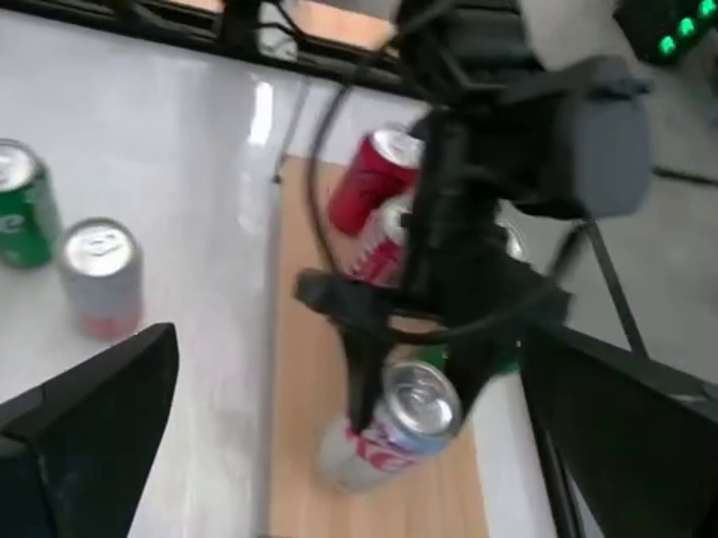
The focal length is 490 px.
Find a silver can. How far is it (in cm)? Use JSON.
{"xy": [97, 248], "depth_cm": 37.4}
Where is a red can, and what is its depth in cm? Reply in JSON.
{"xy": [380, 177], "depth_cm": 45.2}
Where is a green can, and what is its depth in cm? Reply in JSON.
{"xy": [3, 172], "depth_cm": 37.8}
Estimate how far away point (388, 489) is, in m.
0.43
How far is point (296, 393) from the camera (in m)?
0.45
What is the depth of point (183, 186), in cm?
57.3
